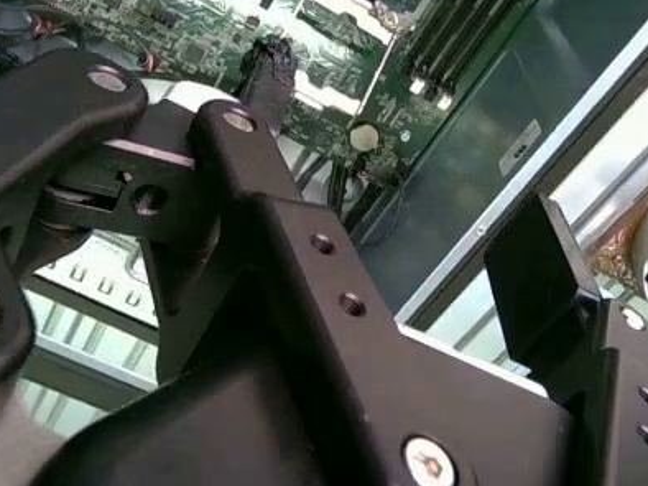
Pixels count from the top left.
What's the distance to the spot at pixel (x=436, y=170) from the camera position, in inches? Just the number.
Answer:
15.9
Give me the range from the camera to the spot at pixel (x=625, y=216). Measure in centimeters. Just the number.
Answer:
47.6
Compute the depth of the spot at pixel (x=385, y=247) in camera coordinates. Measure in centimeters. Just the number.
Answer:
42.3
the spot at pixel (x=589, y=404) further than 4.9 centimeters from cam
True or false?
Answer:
True
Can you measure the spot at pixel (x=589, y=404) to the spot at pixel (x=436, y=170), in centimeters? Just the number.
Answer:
32.0
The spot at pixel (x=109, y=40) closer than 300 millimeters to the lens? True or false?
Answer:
False
